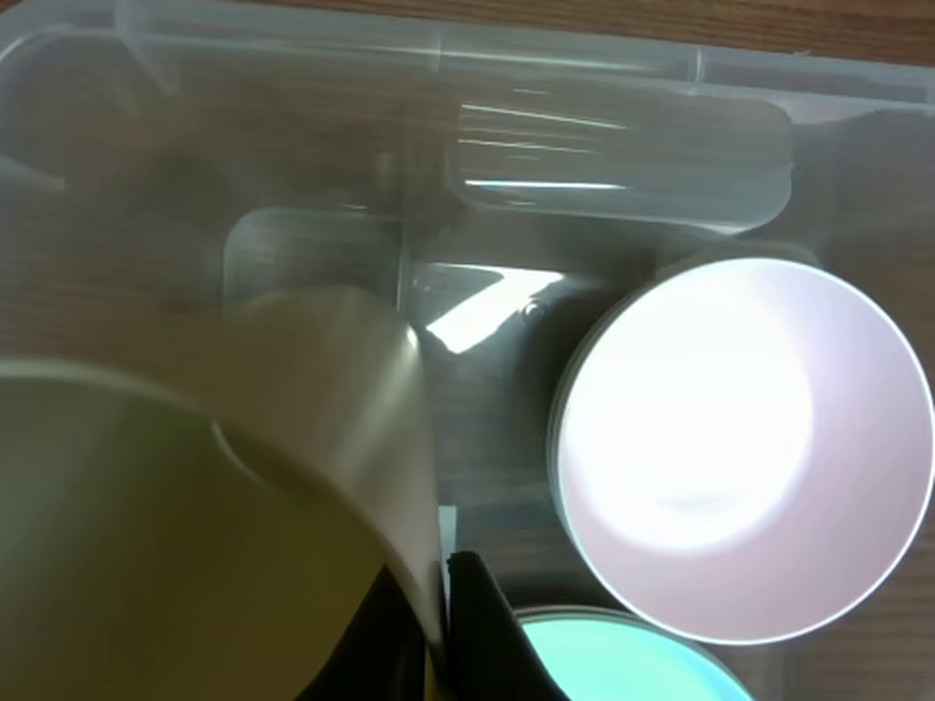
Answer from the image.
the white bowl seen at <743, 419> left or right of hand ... Right.
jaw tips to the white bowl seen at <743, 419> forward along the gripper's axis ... 11 cm.
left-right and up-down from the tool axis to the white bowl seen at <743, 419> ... 10 cm right / 4 cm down.
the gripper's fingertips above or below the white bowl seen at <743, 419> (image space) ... Below.
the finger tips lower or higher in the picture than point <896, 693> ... Higher.
